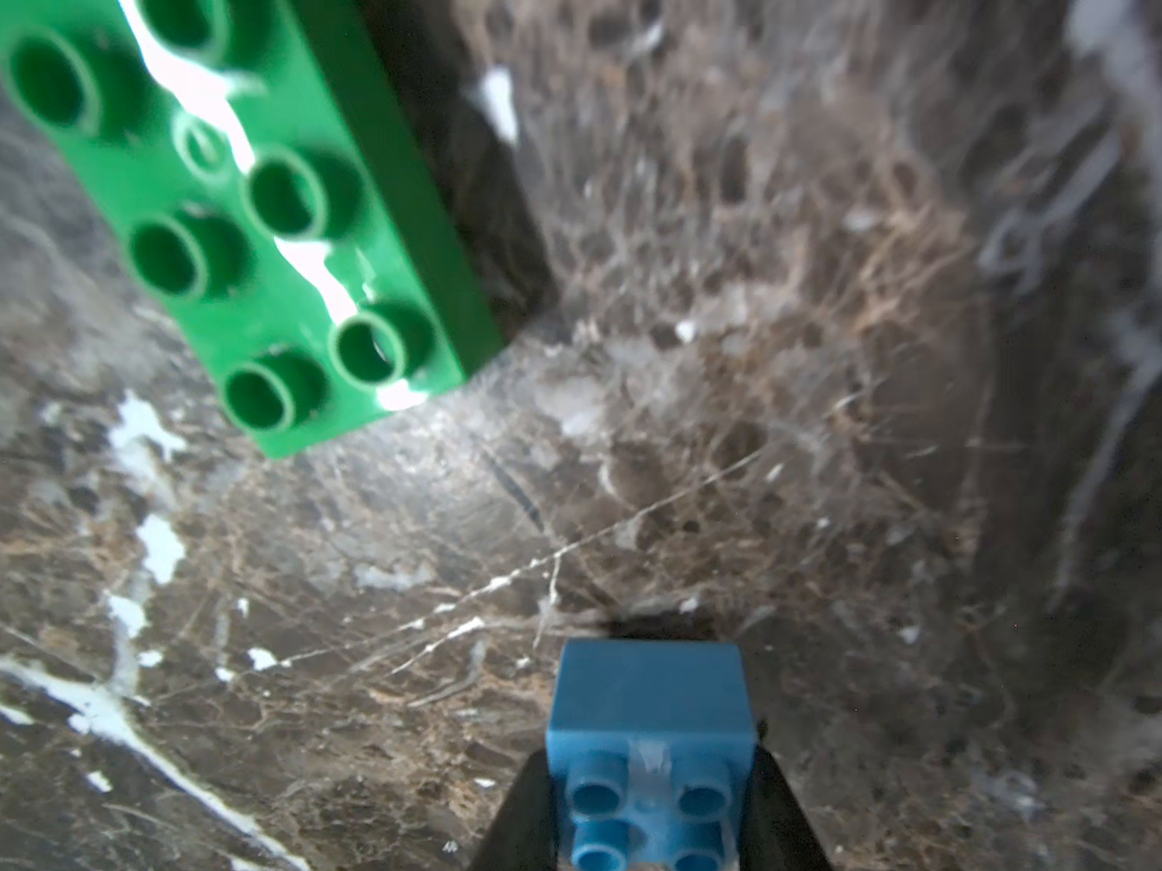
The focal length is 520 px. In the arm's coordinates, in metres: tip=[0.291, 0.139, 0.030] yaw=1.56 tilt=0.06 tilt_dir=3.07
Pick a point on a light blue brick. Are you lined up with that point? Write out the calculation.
Light blue brick: pixel (649, 722)
Going straight down, the gripper lands at: (642, 776)
Error right in the picture ≈ 0.001 m
Error up in the picture ≈ 0.019 m
Picture right, in the arm's axes = (cos(yaw), sin(yaw)) = (cos(1.56), sin(1.56)) = (0.011, 1.000)
Picture up, in the arm's axes = (-sin(yaw), cos(yaw)) = (-1.000, 0.011)
Move = error right × picture right + error up × picture up = 0.001 × (0.011, 1.000) + 0.019 × (-1.000, 0.011) = (-0.019, 0.001) m
New position = tip + move = (0.291, 0.139) + (-0.019, 0.001) = (0.272, 0.140) m
Distance to move = √((-0.019)² + 0.001²) = 0.019 m
Lined up (within 0.02 m)? 0.019 < 0.02, so yes
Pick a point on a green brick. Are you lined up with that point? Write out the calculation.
Green brick: pixel (220, 114)
Going straight down, the gripper lands at: (642, 776)
Error right in the picture ≈ -0.047 m
Error up in the picture ≈ 0.094 m
Picture right, in the arm's axes = (cos(yaw), sin(yaw)) = (cos(1.56), sin(1.56)) = (0.011, 1.000)
Picture up, in the arm's axes = (-sin(yaw), cos(yaw)) = (-1.000, 0.011)
Move = error right × picture right + error up × picture up = -0.047 × (0.011, 1.000) + 0.094 × (-1.000, 0.011) = (-0.095, -0.046) m
New position = tip + move = (0.291, 0.139) + (-0.095, -0.046) = (0.196, 0.093) m
Distance to move = √((-0.095)² + (-0.046)²) = 0.106 m
Lined up (within 0.02 m)? 0.106 ≥ 0.02, so no
